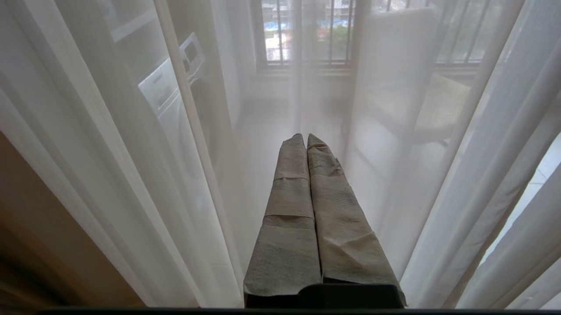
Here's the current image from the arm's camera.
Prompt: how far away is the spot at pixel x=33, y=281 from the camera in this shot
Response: It's about 0.826 m away.

